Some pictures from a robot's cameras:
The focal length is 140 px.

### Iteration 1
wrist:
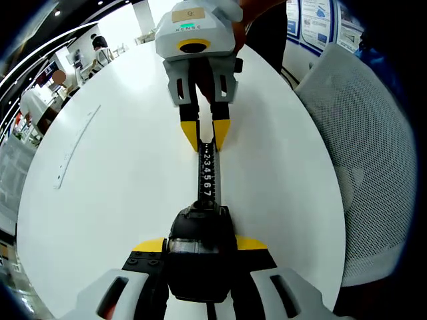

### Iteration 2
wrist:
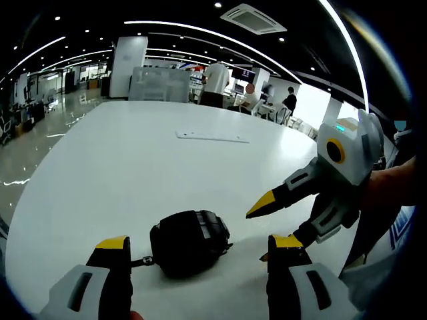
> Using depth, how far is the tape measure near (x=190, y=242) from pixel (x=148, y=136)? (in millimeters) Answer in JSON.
{"result_mm": 375}
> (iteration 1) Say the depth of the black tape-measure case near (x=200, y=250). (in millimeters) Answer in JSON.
{"result_mm": 73}
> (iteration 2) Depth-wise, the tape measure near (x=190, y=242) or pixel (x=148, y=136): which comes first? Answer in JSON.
{"result": "tape measure near (x=190, y=242)"}
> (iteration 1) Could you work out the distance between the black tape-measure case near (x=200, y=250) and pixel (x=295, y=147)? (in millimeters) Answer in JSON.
{"result_mm": 210}
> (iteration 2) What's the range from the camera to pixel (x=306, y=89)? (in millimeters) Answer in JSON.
{"result_mm": 4078}
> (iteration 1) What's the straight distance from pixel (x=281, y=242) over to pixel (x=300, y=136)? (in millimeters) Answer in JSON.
{"result_mm": 178}
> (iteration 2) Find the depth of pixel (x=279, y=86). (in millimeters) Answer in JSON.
{"result_mm": 5084}
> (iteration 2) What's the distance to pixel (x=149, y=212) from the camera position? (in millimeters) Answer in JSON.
{"result_mm": 209}
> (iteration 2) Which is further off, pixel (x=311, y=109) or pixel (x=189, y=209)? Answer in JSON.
{"result": "pixel (x=311, y=109)"}
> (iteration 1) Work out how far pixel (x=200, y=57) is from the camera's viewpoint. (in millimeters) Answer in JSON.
{"result_mm": 135}
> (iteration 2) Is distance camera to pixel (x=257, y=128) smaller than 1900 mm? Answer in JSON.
{"result": true}
